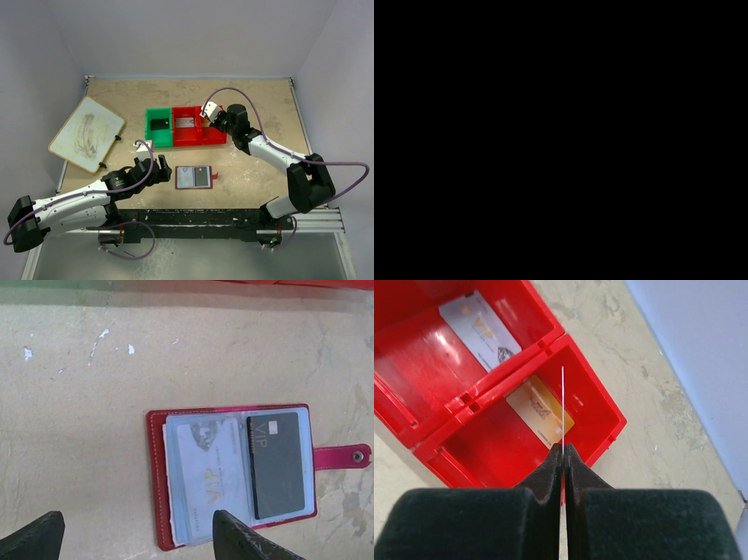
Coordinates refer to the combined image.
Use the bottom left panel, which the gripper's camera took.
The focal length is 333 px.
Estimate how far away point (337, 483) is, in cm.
32.2
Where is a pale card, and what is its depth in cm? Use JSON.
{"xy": [207, 478], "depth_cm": 25.5}
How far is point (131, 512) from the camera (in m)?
0.241
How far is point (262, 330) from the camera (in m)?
0.285
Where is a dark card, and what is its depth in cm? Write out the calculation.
Position in the image: (276, 464)
Edges: (272, 414), (281, 514)
Span in pixels = √((281 − 272)² + (514 − 414)²) = 100 px
Physical span ≈ 8.5 cm
Depth = focal length × physical span / span in pixels = 333 × 8.5 / 100 = 28.3 cm
